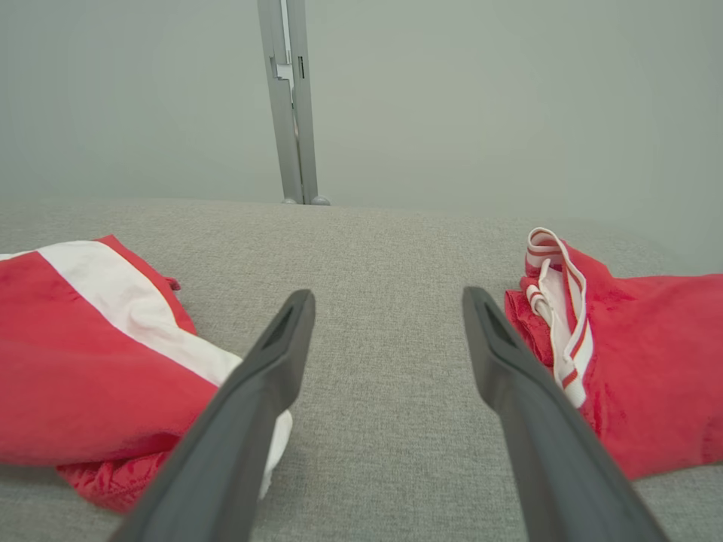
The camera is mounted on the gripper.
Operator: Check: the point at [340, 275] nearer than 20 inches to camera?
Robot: yes
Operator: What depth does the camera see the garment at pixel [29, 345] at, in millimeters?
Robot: It's 196 millimeters away.
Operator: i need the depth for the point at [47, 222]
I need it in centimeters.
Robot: Around 41.4 centimeters.
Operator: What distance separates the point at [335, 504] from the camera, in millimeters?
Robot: Looks like 173 millimeters.
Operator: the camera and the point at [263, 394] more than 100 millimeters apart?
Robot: no
